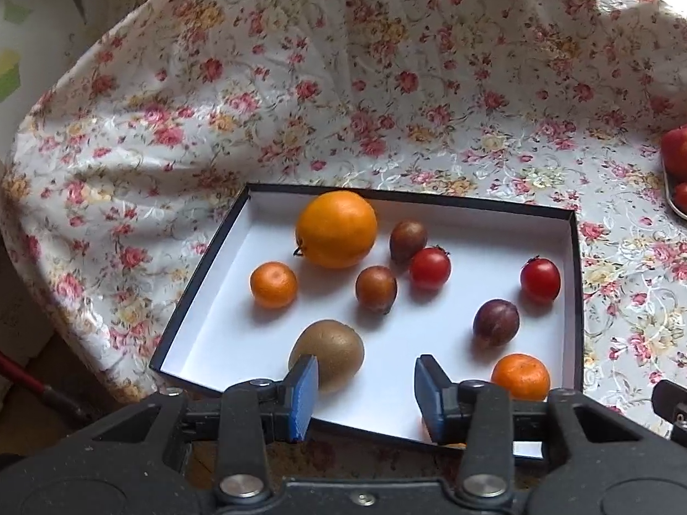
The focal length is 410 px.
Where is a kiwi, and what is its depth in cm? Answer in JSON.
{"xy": [330, 352], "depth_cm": 28.6}
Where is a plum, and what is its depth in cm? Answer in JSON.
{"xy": [496, 322], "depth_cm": 29.1}
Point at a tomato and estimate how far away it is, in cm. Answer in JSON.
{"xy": [429, 267], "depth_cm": 33.1}
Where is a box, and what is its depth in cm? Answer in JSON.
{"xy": [574, 295], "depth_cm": 29.2}
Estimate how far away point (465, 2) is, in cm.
39.8
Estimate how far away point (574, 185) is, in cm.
40.3
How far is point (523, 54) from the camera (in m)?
0.427
